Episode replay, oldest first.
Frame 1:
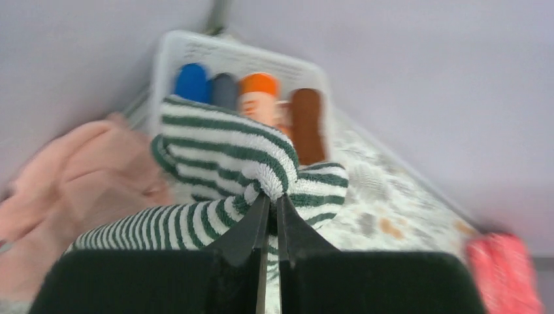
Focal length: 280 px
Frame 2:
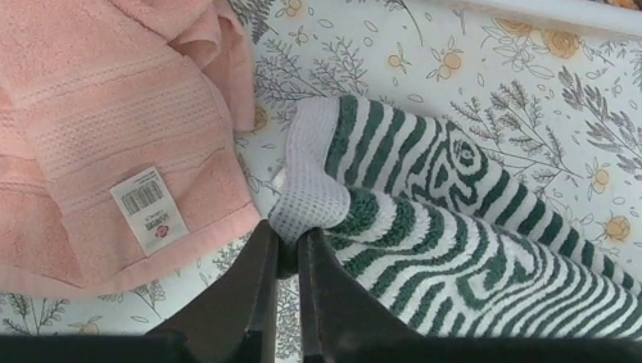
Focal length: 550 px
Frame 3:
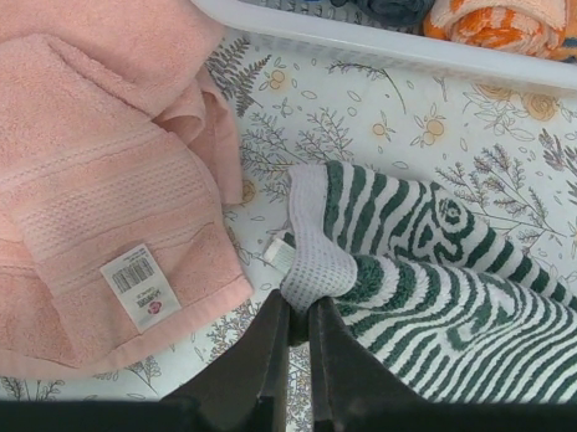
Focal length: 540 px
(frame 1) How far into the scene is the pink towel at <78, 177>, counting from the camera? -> I'd estimate 41.1 cm.
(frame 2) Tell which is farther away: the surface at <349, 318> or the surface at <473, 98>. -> That would be the surface at <473, 98>.
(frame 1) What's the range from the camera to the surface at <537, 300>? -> About 76.6 cm.
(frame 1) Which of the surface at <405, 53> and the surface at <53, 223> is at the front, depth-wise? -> The surface at <53, 223>, by the look of it.
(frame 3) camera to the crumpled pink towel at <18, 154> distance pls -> About 29.1 cm from the camera.
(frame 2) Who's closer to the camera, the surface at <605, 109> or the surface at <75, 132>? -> the surface at <75, 132>
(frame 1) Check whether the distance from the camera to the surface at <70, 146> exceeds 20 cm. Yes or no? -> yes
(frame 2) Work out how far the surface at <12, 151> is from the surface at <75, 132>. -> The distance is about 4.2 cm.
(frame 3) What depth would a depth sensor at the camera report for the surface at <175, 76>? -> 31.4 cm from the camera.
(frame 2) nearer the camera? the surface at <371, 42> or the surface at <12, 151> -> The surface at <12, 151>, by the look of it.
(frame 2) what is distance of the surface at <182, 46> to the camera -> Somewhere near 33.0 cm.
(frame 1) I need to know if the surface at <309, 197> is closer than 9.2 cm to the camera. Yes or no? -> no
